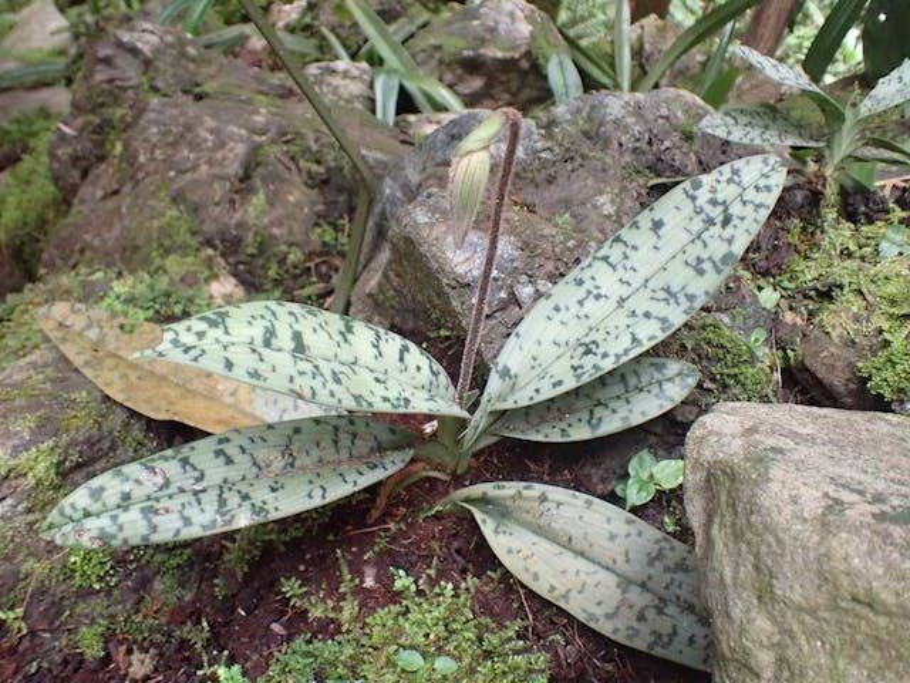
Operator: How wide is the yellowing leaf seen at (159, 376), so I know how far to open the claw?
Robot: 1.3 in
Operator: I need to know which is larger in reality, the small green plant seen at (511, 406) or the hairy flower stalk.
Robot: The small green plant
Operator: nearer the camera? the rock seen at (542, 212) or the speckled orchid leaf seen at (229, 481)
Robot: The speckled orchid leaf
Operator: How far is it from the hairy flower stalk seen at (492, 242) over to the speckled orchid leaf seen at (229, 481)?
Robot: 4.7 in
